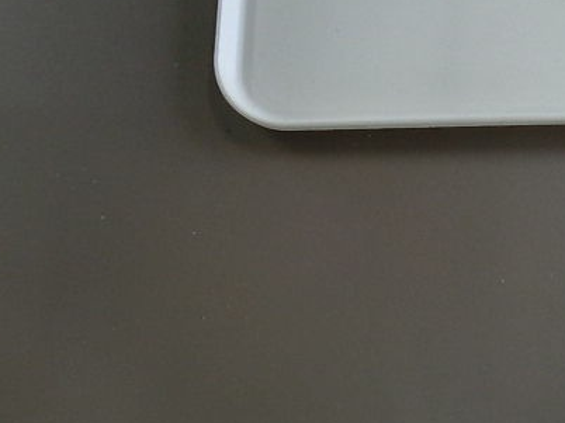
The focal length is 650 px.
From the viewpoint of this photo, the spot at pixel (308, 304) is 27.8 centimetres away.
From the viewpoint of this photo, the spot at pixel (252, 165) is 29.9 centimetres away.
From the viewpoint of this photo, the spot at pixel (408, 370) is 26.4 centimetres away.
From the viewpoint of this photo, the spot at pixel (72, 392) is 28.8 centimetres away.
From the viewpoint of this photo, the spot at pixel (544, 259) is 26.4 centimetres away.
